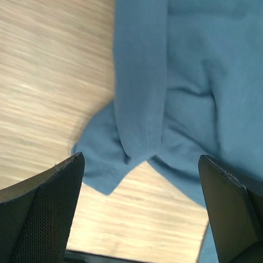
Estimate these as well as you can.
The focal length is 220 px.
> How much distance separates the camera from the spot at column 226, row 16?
about 21.1 cm
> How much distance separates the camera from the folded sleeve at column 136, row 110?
about 24.0 cm
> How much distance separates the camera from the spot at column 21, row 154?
about 25.7 cm
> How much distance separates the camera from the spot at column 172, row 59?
about 22.5 cm
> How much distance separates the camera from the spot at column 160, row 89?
about 23.5 cm
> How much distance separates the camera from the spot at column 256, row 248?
about 7.3 cm
